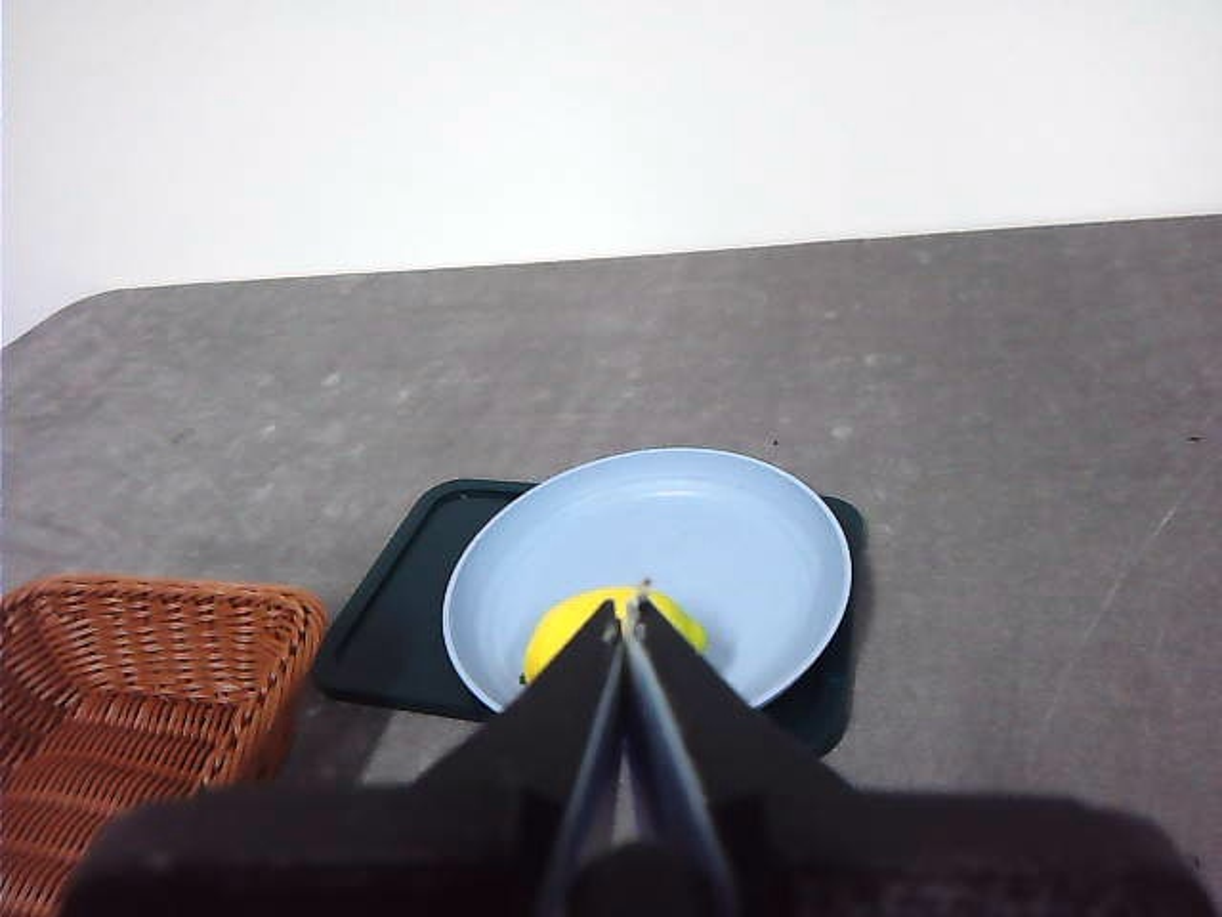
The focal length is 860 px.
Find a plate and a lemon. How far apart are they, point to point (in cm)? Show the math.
Plate: pixel (728, 533), depth ≈ 46.4 cm
Lemon: pixel (562, 616), depth ≈ 37.2 cm
Offset in the image plane ≈ 8.7 cm
Depth offset = 46.4 − 37.2 = 9.2 cm
Total distance = √(offset in the image plane² + depth offset²) = √(8.7² + 9.2²) = 12.7 cm
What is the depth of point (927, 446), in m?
0.514
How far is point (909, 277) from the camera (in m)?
0.681
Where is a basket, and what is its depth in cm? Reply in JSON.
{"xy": [149, 688], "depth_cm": 45.1}
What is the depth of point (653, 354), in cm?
65.8
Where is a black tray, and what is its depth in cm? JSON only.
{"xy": [384, 658], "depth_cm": 44.9}
